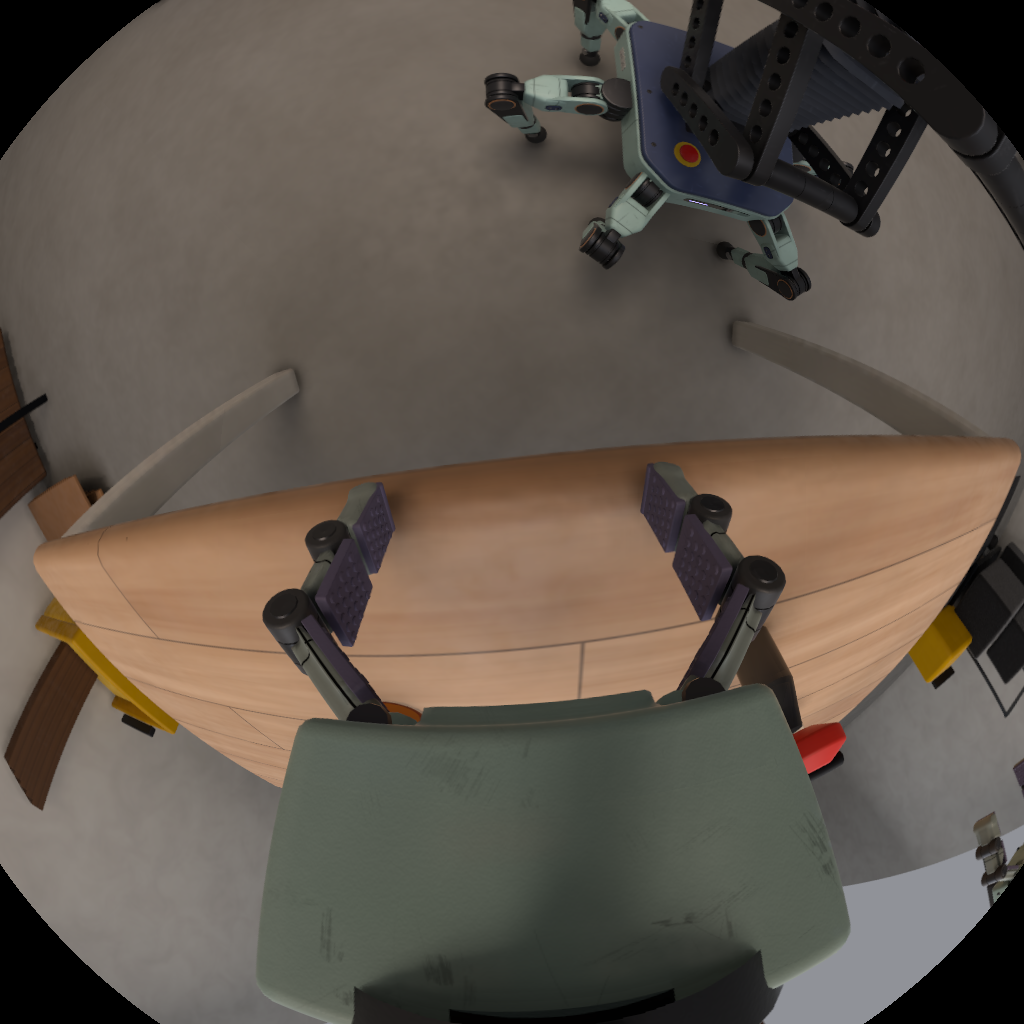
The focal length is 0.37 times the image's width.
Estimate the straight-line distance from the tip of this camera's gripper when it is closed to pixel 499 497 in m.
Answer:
0.019

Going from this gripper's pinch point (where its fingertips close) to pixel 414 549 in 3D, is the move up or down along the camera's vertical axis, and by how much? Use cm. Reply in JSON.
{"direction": "down", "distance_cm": 2.2}

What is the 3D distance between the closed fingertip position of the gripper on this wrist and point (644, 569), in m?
0.082

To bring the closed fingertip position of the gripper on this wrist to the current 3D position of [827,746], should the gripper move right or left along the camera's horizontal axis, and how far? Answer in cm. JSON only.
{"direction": "right", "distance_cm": 17.3}

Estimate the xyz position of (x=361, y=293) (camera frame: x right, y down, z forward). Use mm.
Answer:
(-347, -504, 715)

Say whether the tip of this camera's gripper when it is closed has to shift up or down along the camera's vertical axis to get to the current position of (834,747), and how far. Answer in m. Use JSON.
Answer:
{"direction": "down", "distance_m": 0.138}

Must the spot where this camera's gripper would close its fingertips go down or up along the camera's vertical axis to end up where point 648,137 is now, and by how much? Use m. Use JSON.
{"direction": "up", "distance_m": 0.564}

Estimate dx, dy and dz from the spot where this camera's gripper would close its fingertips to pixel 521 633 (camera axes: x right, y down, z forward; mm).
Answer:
(3, 73, 63)

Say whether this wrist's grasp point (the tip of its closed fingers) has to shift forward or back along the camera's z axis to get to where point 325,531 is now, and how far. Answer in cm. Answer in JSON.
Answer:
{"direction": "back", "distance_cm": 3.0}

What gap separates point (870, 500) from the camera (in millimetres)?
160

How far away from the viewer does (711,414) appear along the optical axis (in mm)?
917

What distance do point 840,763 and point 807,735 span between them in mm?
52

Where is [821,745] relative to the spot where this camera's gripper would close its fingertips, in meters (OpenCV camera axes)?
(0.169, 0.133, -0.013)

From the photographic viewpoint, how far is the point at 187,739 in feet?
5.321

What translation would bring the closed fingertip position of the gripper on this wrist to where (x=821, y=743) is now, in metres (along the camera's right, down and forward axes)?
(0.169, 0.132, -0.012)

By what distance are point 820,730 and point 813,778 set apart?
3.8 cm

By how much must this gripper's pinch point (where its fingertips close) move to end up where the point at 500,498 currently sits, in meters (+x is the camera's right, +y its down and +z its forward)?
(-0.007, -0.001, 0.018)

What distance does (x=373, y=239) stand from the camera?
64.4 cm

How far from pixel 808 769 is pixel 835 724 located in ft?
0.102

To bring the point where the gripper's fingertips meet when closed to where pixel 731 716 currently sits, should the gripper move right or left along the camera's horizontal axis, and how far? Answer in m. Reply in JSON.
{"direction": "right", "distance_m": 0.030}
